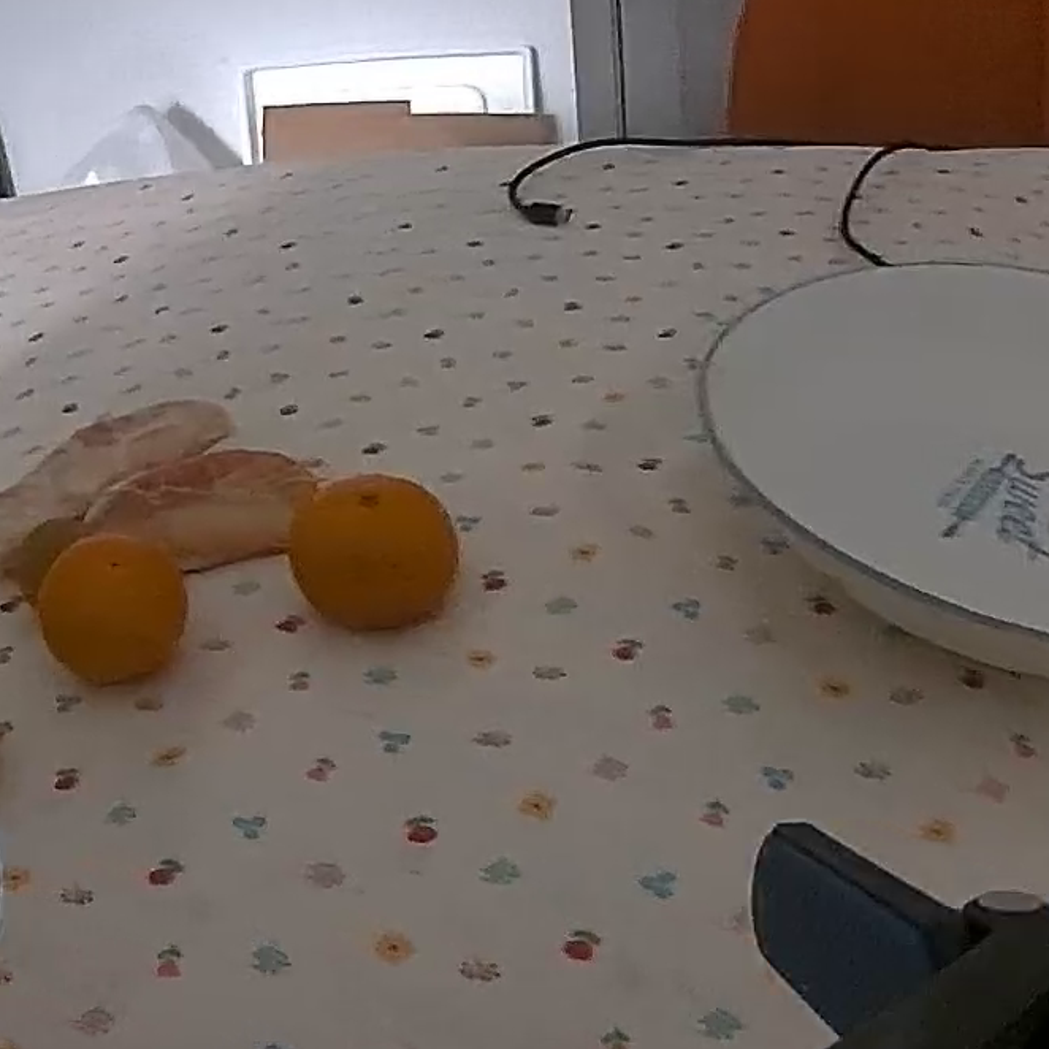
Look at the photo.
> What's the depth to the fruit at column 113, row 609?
29.2 centimeters
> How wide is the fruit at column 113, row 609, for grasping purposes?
4.0 centimeters
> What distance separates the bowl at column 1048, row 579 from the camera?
28.6 centimeters
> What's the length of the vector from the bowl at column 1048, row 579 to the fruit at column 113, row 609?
24.9 centimeters
